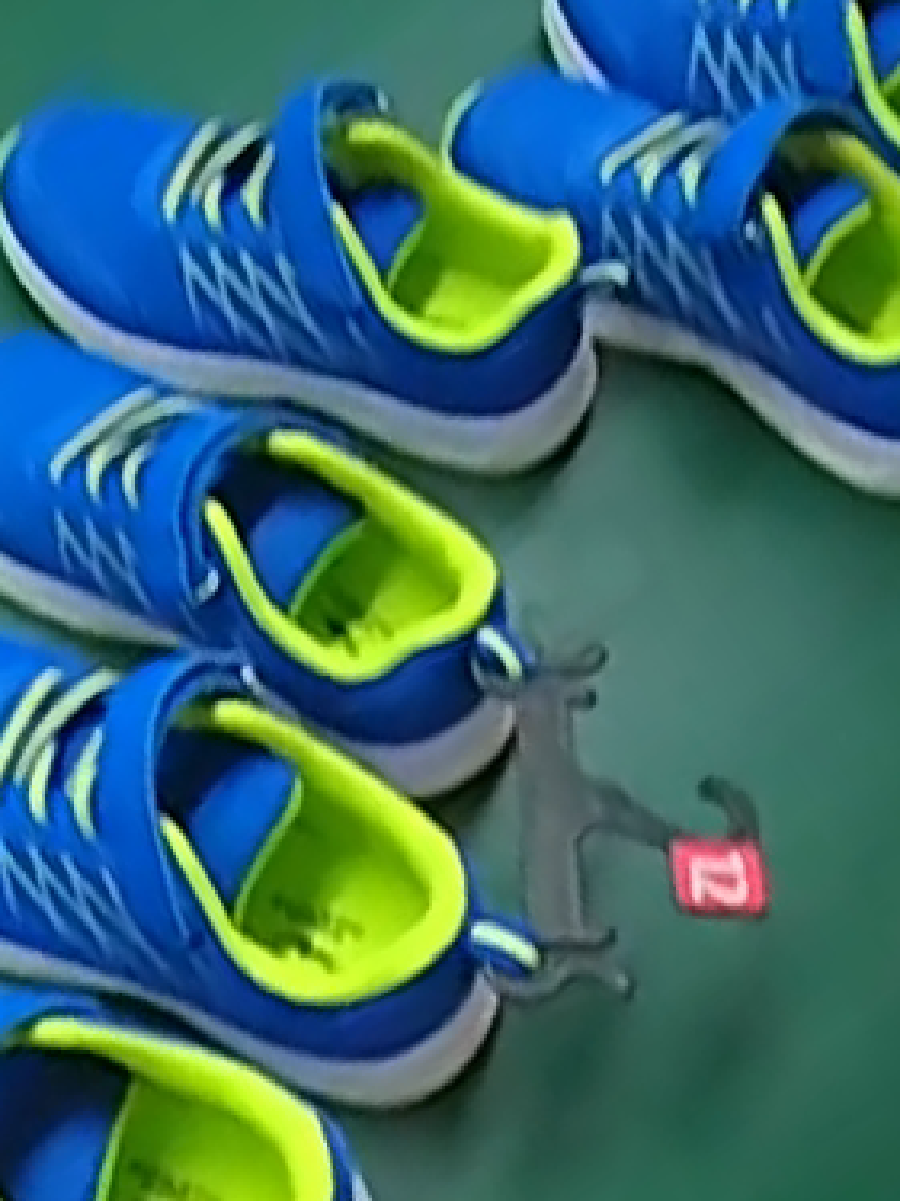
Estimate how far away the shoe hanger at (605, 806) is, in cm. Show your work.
Endpoints: (601, 644), (601, 984)
Real span ≈ 8.6 cm
Apparent span = 984 − 644 = 340 px
Focal length ≈ 1870 px
Distance = focal length × real span ÷ apparent span = 1870 × 8.6 ÷ 340 = 47.3 cm
